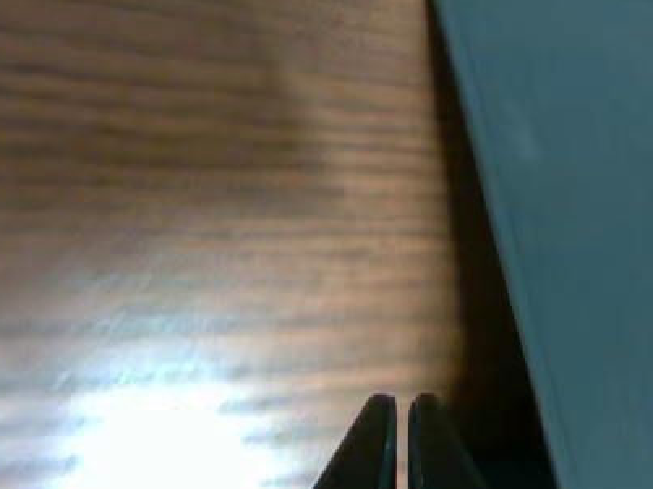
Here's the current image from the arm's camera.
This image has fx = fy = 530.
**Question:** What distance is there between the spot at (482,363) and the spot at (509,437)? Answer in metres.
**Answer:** 0.04 metres

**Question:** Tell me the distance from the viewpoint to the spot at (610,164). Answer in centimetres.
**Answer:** 14 centimetres

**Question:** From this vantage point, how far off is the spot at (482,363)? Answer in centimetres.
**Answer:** 18 centimetres

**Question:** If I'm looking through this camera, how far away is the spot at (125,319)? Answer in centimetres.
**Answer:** 13 centimetres

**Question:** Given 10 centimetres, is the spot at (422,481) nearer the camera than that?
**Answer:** yes

